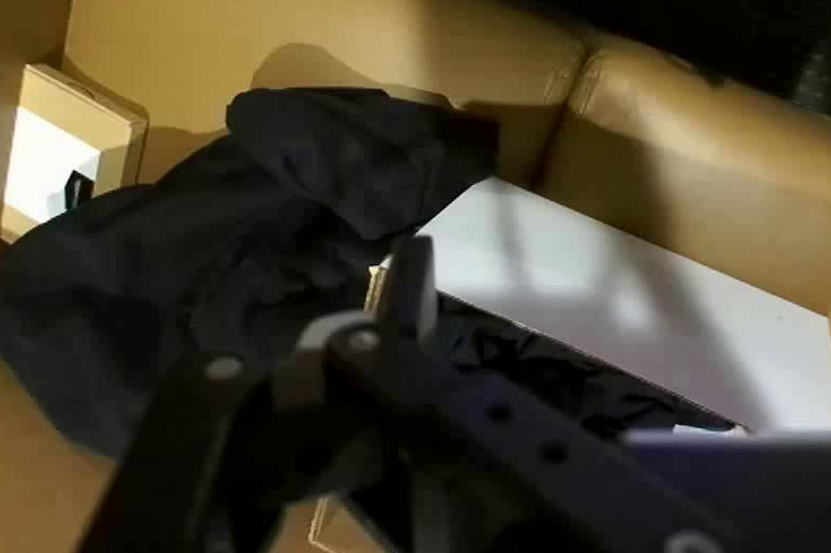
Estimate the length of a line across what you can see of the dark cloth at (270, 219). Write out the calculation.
Real size ≈ 48.5 cm
Edge pixels: (22, 382), (440, 109)
Apparent size = sqrt((440 - 22)^2 + (382 - 109)^2) = 499 px
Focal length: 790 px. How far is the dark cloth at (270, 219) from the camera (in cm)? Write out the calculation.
Depth = focal length * real size / apparent size = 790 * 48.5 / 499 = 76.8 cm
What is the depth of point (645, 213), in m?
0.85
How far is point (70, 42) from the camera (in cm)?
90.3
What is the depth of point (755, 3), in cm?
119.1
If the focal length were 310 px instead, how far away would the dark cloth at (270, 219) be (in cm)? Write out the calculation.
Depth = focal length * real size / apparent size = 310 * 48.5 / 499 = 30.1 cm
